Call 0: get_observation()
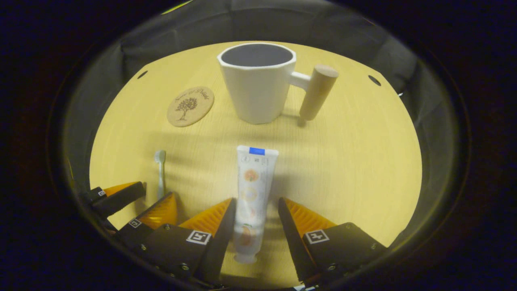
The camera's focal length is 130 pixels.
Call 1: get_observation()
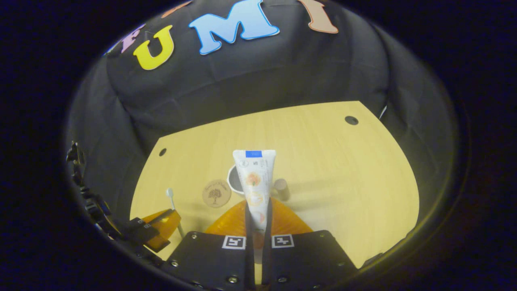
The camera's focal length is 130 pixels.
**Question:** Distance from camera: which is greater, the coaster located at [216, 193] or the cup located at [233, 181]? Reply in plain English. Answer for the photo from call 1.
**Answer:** Checking the coaster located at [216, 193] against the cup located at [233, 181], the farther from the camera turns out to be the coaster.

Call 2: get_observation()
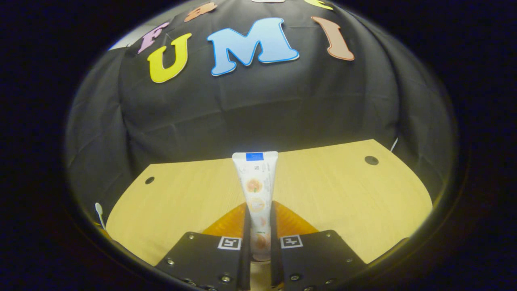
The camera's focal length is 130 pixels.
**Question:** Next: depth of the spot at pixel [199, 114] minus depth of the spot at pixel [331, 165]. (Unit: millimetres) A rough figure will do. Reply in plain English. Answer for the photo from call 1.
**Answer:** Measured from the camera, the spot at pixel [199, 114] sits behind the spot at pixel [331, 165] by 307 millimeters.

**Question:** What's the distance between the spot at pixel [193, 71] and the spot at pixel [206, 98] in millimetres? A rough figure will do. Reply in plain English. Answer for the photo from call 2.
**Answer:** distance from the spot at pixel [193, 71] to the spot at pixel [206, 98] is roughly 157 millimeters

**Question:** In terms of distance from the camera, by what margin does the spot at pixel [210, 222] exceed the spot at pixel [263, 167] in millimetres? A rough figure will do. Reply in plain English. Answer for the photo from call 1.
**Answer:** The spot at pixel [210, 222] is farther from the camera than the spot at pixel [263, 167] by 158 millimeters.

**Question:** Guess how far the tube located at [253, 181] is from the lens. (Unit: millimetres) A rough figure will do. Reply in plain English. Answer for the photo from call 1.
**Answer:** Along the camera's viewing axis, the tube located at [253, 181] is 121 millimeters out.

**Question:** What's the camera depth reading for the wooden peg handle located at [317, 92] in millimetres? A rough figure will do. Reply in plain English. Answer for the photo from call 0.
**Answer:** Relative to the camera, the wooden peg handle located at [317, 92] sits at a depth of 93 millimeters.

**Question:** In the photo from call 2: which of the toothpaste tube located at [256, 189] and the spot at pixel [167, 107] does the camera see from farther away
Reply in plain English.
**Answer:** Of the toothpaste tube located at [256, 189] and the spot at pixel [167, 107], the one sitting further away is the spot at pixel [167, 107].

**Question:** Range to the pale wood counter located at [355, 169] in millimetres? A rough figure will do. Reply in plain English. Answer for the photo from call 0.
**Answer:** The distance between the lens and the pale wood counter located at [355, 169] is 149 millimeters.

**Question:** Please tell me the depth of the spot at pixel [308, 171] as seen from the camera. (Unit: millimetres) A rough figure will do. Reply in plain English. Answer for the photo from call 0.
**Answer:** The spot at pixel [308, 171] has a depth from the camera of 154 millimeters.

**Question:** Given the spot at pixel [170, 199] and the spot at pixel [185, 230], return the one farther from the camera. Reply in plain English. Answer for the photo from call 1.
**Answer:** Between the spot at pixel [170, 199] and the spot at pixel [185, 230], the greater distance from the camera belongs to the spot at pixel [170, 199].

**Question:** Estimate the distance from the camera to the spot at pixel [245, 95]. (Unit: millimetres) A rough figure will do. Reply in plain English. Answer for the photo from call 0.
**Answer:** Relative to the camera, the spot at pixel [245, 95] sits at a depth of 116 millimeters.

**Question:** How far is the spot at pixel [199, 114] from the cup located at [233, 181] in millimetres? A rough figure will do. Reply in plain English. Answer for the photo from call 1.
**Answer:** The segment joining the spot at pixel [199, 114] and the cup located at [233, 181] has a length of 536 millimeters.

